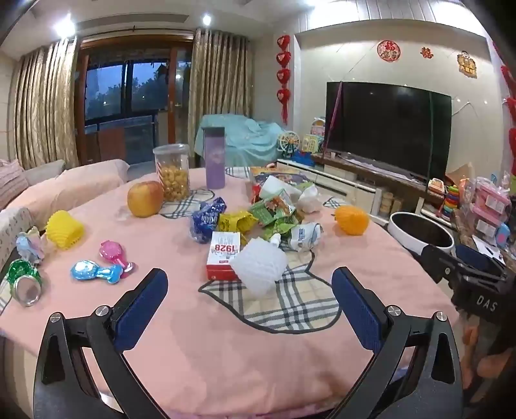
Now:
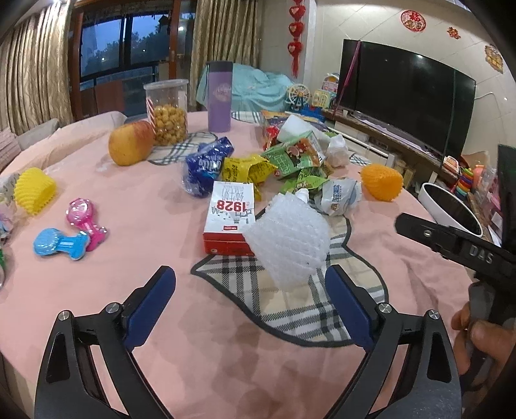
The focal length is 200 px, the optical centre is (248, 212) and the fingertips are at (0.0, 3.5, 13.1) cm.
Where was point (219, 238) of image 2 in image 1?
[216, 268]
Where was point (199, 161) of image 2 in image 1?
[202, 217]
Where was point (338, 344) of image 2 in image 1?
[297, 332]
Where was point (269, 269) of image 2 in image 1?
[248, 287]
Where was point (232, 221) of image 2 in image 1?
[225, 257]
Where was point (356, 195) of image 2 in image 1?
[316, 235]
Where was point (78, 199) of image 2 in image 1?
[108, 241]
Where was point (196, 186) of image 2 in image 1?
[200, 235]
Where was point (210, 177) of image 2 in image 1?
[210, 228]
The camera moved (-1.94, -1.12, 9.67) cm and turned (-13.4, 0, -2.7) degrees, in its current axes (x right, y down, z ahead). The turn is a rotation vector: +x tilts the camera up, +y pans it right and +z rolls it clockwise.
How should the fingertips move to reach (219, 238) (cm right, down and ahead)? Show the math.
In image 1: (216, 268)
Lens distortion: too large to triangulate
Depth by eye ≈ 17.2 cm
Right of the camera = (x − centre x) × depth ÷ focal length = (219 − 248) × 17.2 ÷ 200 = -2.5 cm
Down from the camera = (y − centre y) × depth ÷ focal length = (238 − 212) × 17.2 ÷ 200 = 2.2 cm
From the fingertips = (right, down, depth) − fingertips = (-2.5, 2.2, 17.2) − (0.0, 3.5, 13.1) = (-2.5, -1.3, 4.1) cm
Is that point where the fingertips would close? no
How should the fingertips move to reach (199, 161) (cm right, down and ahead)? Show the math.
In image 1: (202, 217)
Lens distortion: small
Without the rotation = (202, 217) rotated by (13.4, 0, 2.7) degrees = (202, 167)
Parallax in y = 167 − 161 = 6 px, too small to triangulate
Depth by eye ≈ 23.7 cm
Right of the camera ≈ -6.0 cm
Down from the camera ≈ -6.2 cm
From the fingertips = (right, down, depth) − fingertips = (-6.0, -6.2, 23.7) − (0.0, 3.5, 13.1) = (-6.0, -9.7, 10.6) cm
Is that point where the fingertips would close? no
